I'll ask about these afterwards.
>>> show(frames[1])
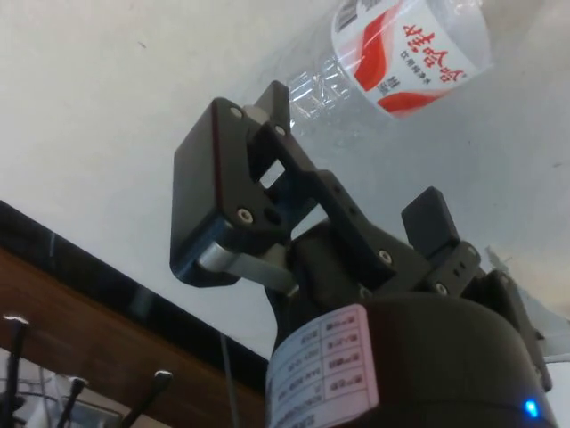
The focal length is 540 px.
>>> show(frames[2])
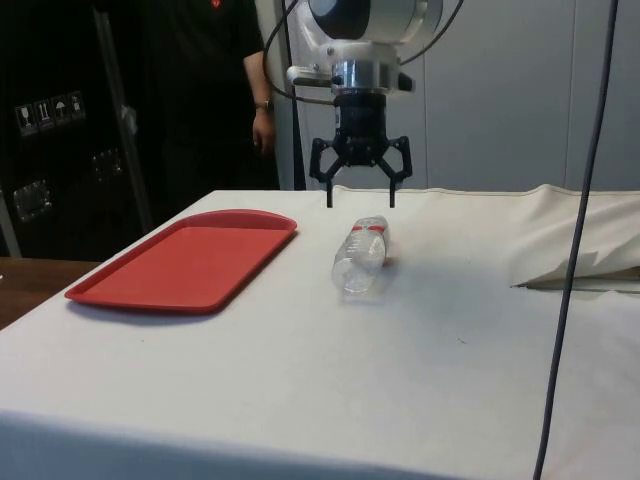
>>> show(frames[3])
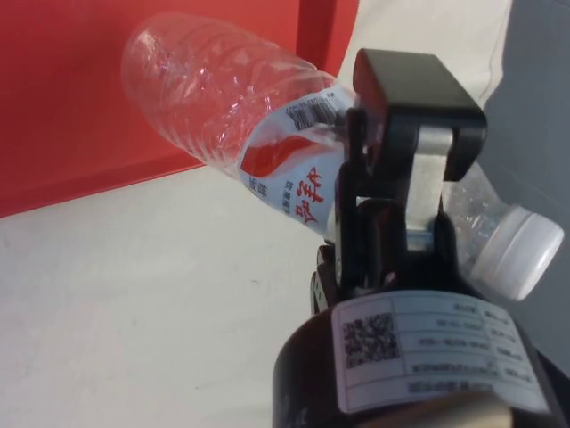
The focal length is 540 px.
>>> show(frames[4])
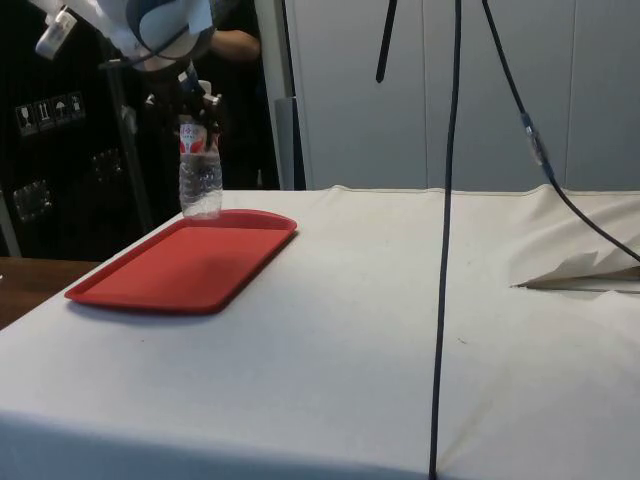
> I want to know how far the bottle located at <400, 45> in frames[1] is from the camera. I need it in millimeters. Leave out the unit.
244
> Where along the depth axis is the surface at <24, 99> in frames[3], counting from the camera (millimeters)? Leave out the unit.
347
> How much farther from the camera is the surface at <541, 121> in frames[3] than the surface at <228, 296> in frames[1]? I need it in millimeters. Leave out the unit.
528
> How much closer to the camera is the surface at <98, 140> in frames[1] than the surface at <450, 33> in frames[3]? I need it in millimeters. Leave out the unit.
83
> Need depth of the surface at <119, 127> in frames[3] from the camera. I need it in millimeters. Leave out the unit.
393
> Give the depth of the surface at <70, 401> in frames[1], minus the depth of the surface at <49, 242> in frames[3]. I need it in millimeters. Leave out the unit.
654
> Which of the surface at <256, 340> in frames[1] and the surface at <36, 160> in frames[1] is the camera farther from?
surface at <256, 340> in frames[1]
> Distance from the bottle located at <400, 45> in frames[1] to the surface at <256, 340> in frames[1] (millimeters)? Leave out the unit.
503
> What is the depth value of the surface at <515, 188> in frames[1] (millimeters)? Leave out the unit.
383
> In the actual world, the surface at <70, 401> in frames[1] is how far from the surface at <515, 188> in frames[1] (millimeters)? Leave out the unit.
979
